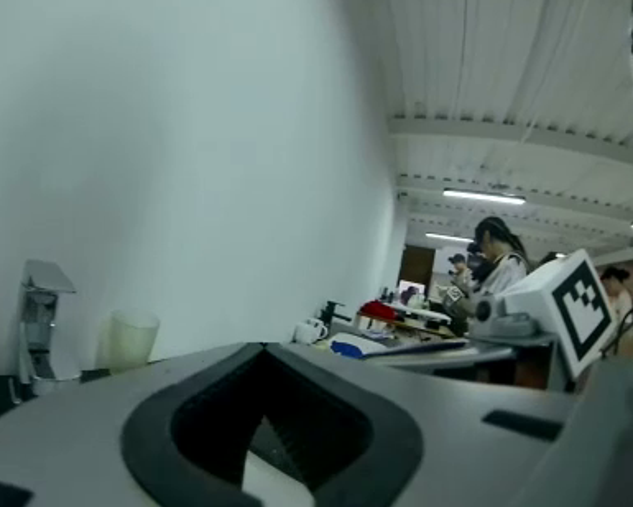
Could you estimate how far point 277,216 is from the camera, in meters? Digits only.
0.743
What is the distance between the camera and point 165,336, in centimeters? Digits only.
43.4
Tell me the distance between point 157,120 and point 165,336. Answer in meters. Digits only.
0.414
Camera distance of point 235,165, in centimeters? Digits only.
51.7
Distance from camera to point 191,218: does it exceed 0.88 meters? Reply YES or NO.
NO
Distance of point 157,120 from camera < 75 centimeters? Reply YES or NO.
YES
